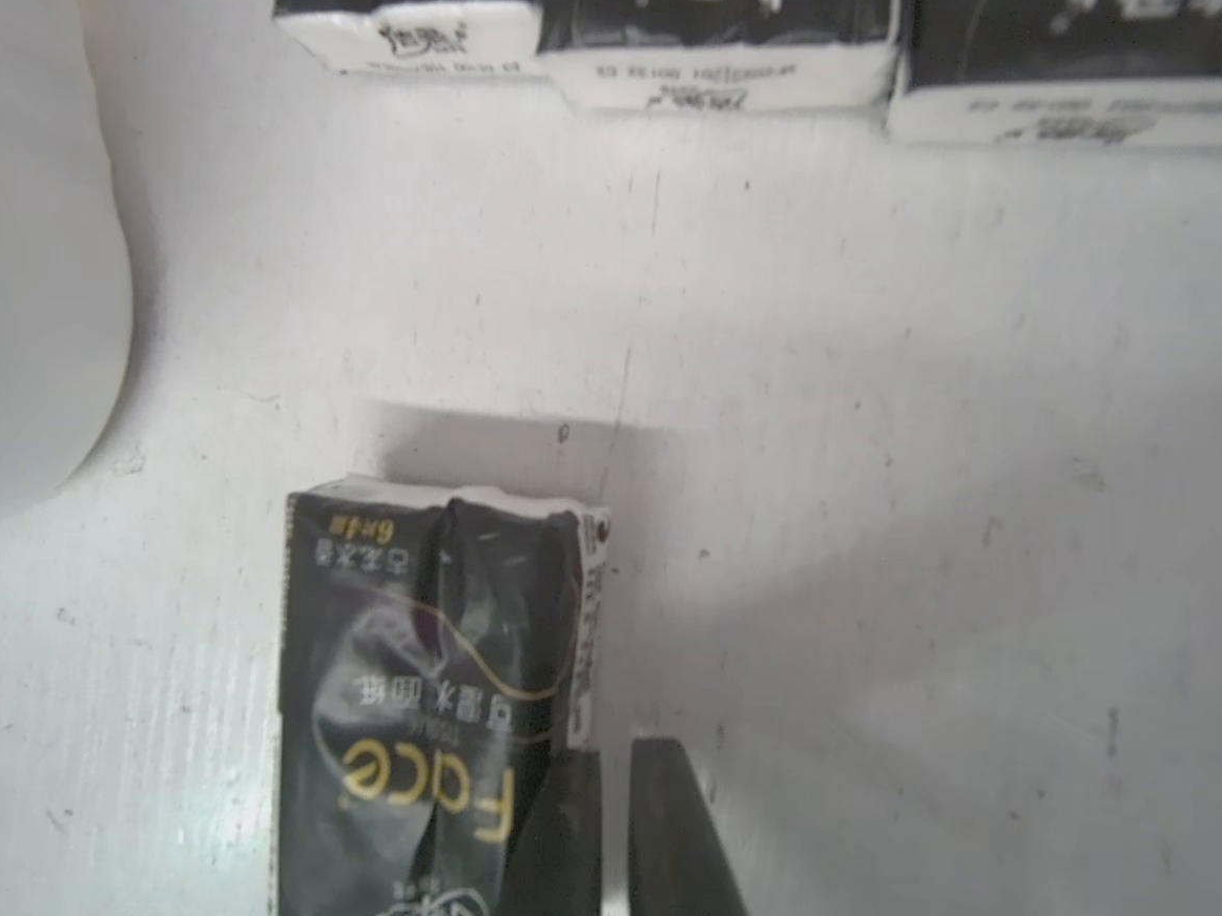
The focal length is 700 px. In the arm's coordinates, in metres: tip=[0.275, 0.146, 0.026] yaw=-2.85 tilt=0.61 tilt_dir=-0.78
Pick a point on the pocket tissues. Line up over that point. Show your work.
Pocket tissues: at (435, 723)
Going straight down, the gripper lands at: (611, 712)
Gap right in the image: about -0.014 m
Gap up in the image: about 0.008 m
Image right, in the arm's axes = (cos(yaw), sin(yaw)) = (cos(-2.85), sin(-2.85)) = (-0.958, -0.287)
Image up, in the arm's axes = (-sin(yaw), cos(yaw)) = (0.287, -0.958)
Move = gap right * image right + gap up * image up = -0.014 * (-0.958, -0.287) + 0.008 * (0.287, -0.958) = (0.016, -0.004) m
New position = tip + move = (0.275, 0.146) + (0.016, -0.004) = (0.291, 0.142) m
Length of the move = sqrt(0.016^2 + (-0.004)^2) = 0.016 m
Lined up before moving (within 0.02 m)? 0.016 < 0.02, so yes
